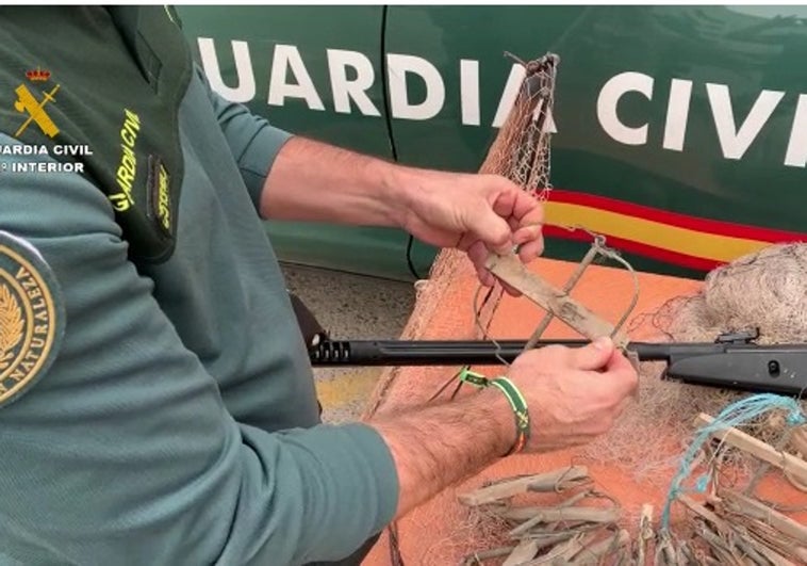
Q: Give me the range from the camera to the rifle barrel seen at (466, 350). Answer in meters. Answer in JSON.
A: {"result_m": 1.56}
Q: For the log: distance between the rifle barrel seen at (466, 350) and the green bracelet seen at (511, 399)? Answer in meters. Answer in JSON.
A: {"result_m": 0.22}
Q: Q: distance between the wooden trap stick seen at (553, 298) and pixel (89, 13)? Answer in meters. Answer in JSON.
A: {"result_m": 0.53}
